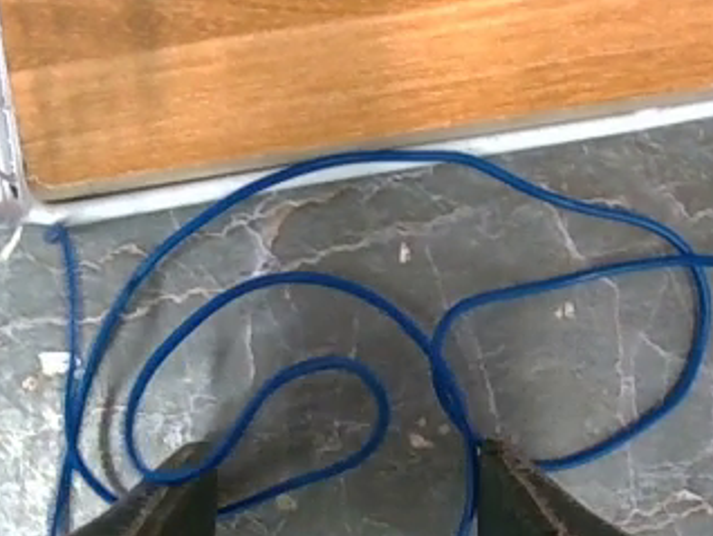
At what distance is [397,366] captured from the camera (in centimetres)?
15.3

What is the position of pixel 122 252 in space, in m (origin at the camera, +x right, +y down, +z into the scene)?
(-0.041, -0.003, 0.154)

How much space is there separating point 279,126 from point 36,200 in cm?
4.2

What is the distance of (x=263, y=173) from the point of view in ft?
0.50

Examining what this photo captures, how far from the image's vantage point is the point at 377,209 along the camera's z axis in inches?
6.13

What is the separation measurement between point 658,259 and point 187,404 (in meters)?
0.09

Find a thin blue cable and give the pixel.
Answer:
(456, 402)

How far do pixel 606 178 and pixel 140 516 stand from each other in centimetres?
9.9

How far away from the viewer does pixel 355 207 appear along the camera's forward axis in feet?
0.51

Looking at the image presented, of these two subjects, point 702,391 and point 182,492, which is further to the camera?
point 702,391

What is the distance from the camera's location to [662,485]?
0.15 meters

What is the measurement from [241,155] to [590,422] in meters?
0.08

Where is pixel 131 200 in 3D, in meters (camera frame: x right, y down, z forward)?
(-0.038, -0.011, 0.149)

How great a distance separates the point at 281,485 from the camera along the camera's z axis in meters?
0.15

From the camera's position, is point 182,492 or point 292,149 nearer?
point 182,492

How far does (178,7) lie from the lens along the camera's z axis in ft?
0.47

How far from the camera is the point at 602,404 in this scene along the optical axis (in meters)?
0.15

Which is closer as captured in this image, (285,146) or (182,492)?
(182,492)
